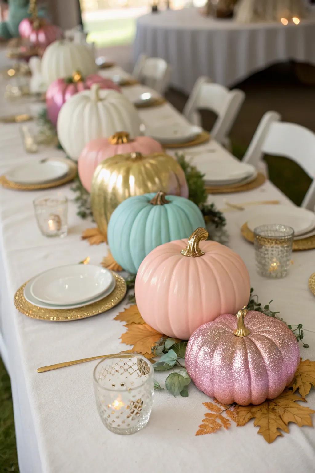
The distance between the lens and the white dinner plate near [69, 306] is 7.5 ft.
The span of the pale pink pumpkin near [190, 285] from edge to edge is 0.9 ft.
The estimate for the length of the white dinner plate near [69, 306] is 0.8 ft.
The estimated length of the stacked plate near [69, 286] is 0.9 ft.
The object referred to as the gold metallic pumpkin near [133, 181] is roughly 1.0 ft long.
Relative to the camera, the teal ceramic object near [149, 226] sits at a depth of 7.8 ft.
